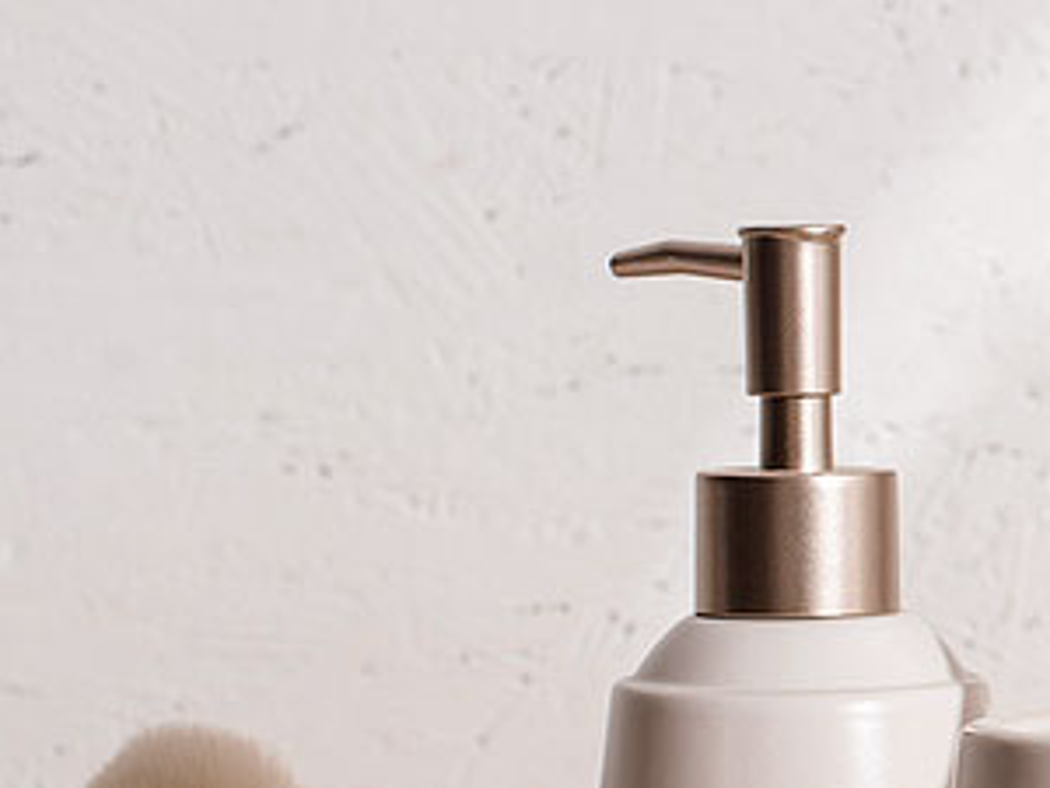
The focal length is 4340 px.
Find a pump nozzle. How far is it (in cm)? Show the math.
Location: (796, 478)
Edge pixels: (750, 229), (813, 614)
Apparent size = √((813 - 750)² + (614 - 229)²) = 390 px
Real size ≈ 6.3 cm
Distance from the camera = focal length · real size / apparent size = 4340 · 6.3 / 390 = 70.1 cm
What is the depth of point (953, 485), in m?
1.043
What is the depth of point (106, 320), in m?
0.996
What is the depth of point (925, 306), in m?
1.037
